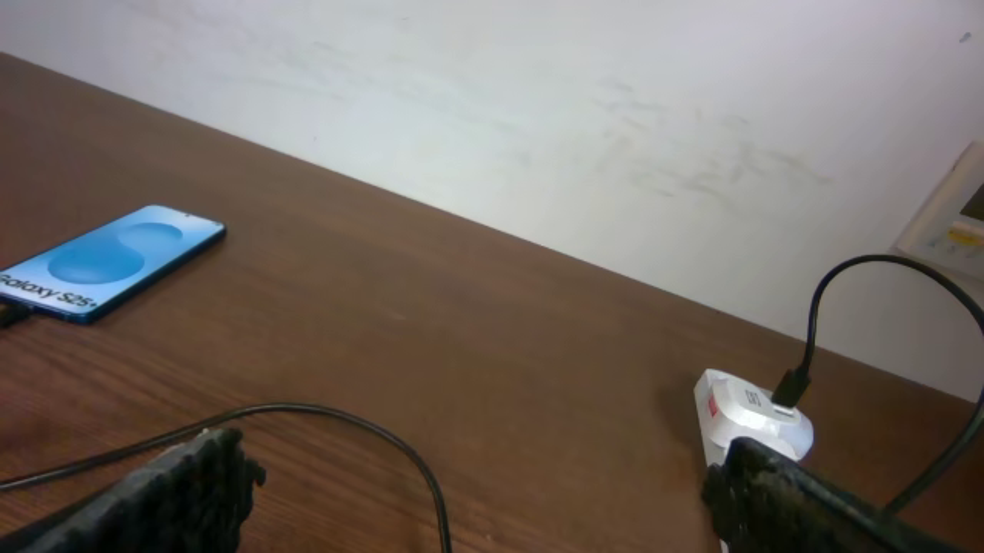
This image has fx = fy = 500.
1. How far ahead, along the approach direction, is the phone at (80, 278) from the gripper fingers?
23.5 centimetres
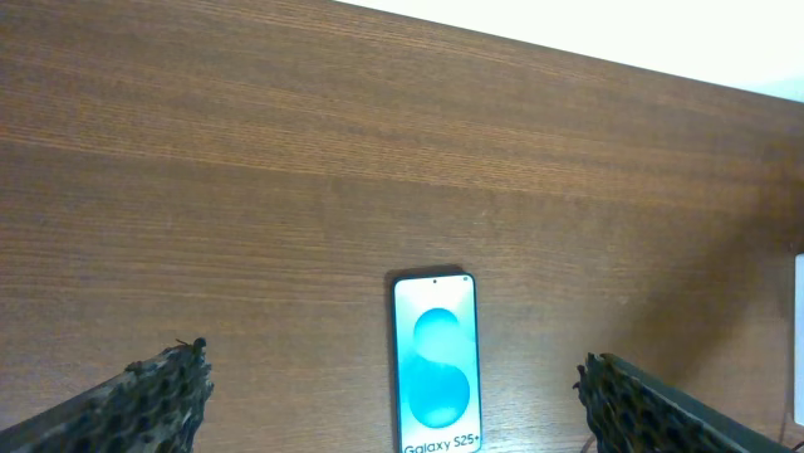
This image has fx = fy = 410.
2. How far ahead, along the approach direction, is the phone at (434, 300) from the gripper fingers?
21.6 centimetres
